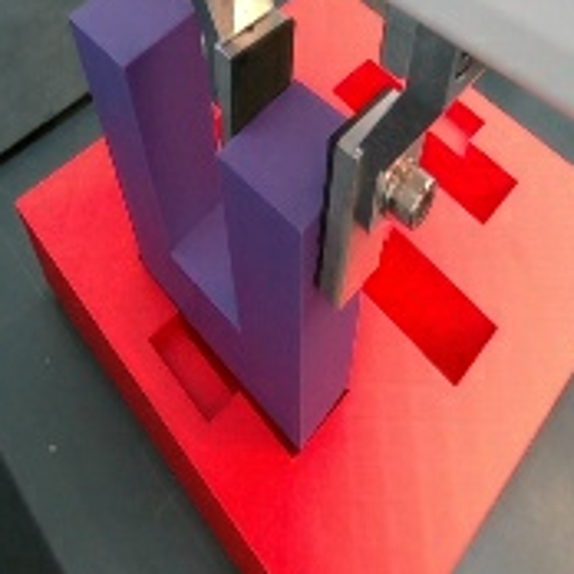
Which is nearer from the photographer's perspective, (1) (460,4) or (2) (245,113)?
(1) (460,4)

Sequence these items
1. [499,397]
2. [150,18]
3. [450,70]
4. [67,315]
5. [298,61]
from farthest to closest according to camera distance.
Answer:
[298,61] > [67,315] > [499,397] > [150,18] > [450,70]

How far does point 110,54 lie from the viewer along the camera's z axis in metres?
0.159

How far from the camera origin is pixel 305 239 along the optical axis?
0.423 ft

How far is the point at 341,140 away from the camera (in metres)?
0.116

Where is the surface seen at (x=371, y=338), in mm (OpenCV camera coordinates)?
(37, 17, 228)

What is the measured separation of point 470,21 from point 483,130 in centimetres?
24.2

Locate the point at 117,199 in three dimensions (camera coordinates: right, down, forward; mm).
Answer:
(-85, -32, 255)

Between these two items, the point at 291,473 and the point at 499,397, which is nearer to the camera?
the point at 291,473

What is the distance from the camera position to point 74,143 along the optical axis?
0.348 meters

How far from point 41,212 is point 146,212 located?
0.077 m

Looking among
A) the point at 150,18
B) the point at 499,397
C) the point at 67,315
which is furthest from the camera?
the point at 67,315

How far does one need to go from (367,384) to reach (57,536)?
15.3cm

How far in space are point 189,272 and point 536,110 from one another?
11.84 inches

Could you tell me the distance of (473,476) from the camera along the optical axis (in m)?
0.202

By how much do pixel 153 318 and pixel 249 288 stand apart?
79 millimetres

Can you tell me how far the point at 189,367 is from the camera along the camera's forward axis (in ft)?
0.783

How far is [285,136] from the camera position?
5.56 inches

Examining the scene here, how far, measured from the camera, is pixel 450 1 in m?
0.070

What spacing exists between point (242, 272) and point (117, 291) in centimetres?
9.5

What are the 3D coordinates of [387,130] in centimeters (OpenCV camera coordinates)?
(2.2, -2.6, 11.8)

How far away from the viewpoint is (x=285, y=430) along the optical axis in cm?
20.0

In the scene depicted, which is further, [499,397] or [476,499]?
[499,397]
